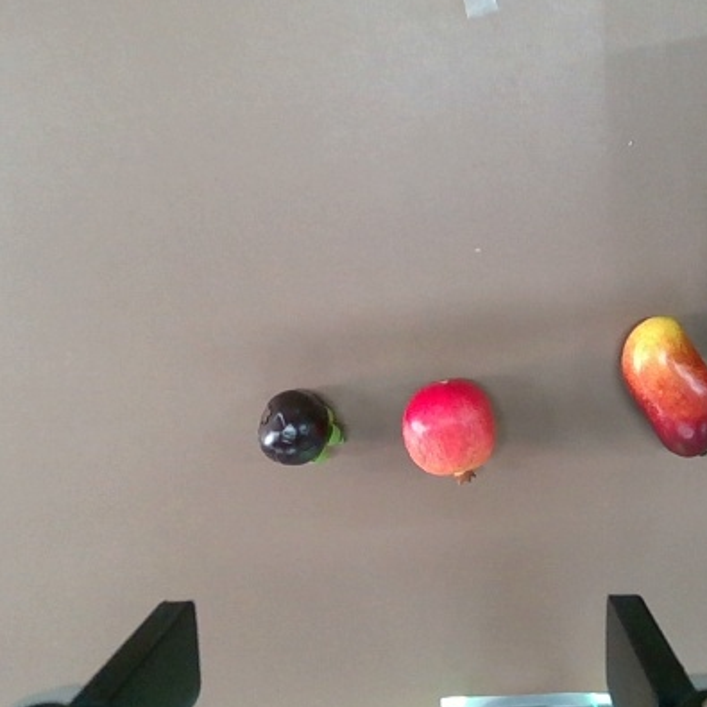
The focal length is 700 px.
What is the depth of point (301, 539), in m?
0.65
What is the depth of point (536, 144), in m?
0.55
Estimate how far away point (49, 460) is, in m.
0.65
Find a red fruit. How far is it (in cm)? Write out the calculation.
Pixel: (450, 423)
Edge pixels: (449, 380), (449, 475)
Span in pixels = 475 − 380 = 95 px
Physical span ≈ 7.6 cm
Distance from the camera = focal length × physical span ÷ span in pixels = 700 × 7.6 ÷ 95 = 56.0 cm
